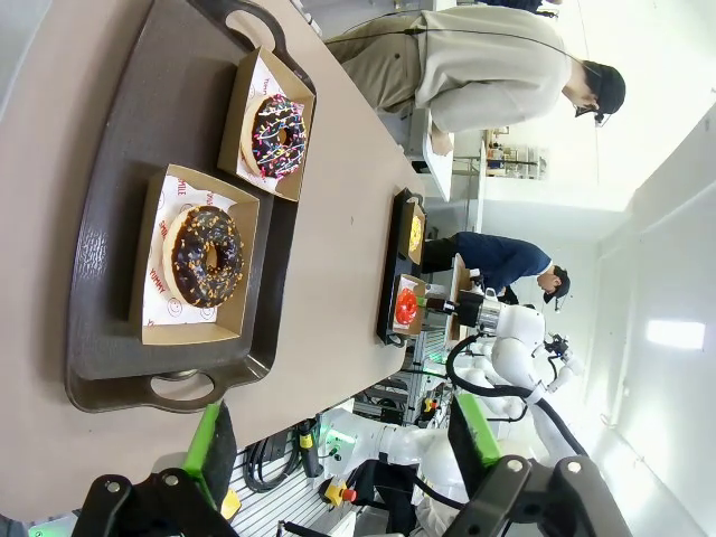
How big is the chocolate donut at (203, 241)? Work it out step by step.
Physical size ≈ 9.0 cm
Opposite edges: (202, 206), (202, 307)
Apparent size = 307 − 206 = 101 px
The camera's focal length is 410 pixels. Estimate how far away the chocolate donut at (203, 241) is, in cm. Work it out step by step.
Distance = focal length × physical size / apparent size = 410 × 9.0 / 101 = 36.5 cm
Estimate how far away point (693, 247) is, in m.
2.193
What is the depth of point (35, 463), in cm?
21.9
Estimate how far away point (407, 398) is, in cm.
270.4
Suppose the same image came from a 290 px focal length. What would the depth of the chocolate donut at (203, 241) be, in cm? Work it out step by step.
Distance = focal length × physical size / apparent size = 290 × 9.0 / 101 = 25.8 cm
